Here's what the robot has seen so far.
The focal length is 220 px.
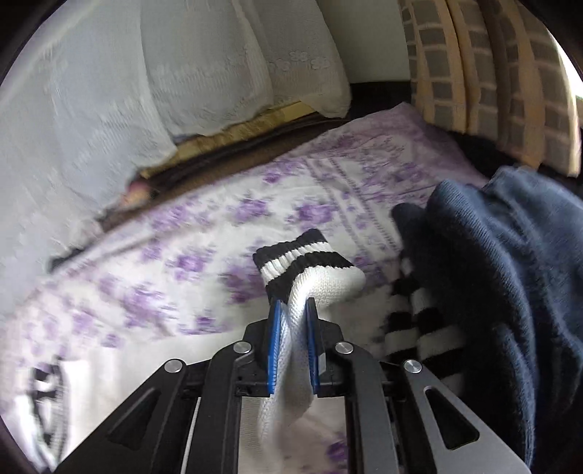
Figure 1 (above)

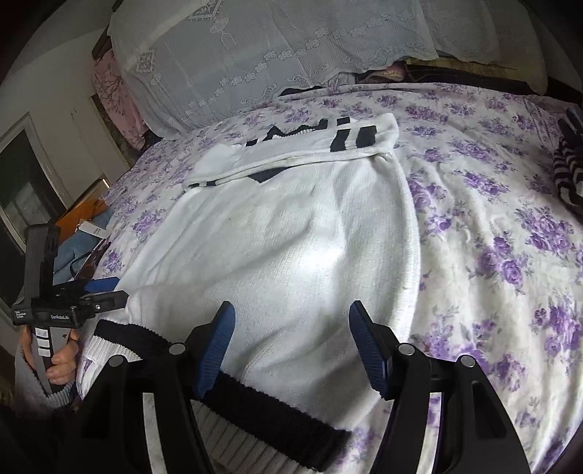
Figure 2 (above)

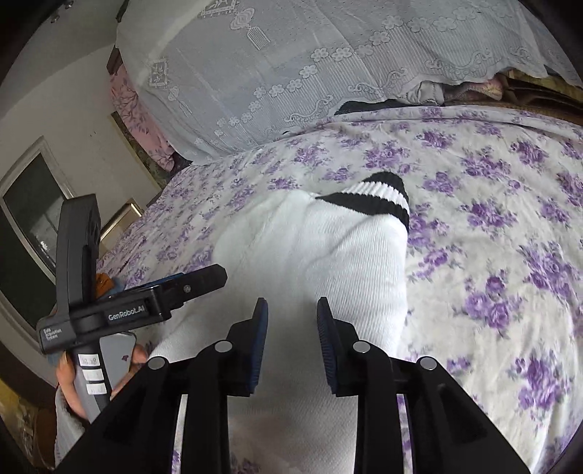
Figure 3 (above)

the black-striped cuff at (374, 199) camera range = 0.19 meters
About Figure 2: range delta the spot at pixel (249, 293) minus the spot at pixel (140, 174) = -0.62 meters
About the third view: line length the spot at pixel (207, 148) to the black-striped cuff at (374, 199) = 0.91 meters
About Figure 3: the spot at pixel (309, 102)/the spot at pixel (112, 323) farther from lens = the spot at pixel (309, 102)
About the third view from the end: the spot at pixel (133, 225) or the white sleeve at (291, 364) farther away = the spot at pixel (133, 225)
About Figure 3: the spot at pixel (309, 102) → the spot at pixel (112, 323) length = 0.66 meters
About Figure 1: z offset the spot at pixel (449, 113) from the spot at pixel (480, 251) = 0.15 meters
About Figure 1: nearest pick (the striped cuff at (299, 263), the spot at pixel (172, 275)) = the striped cuff at (299, 263)
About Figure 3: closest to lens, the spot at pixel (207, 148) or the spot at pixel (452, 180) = the spot at pixel (452, 180)
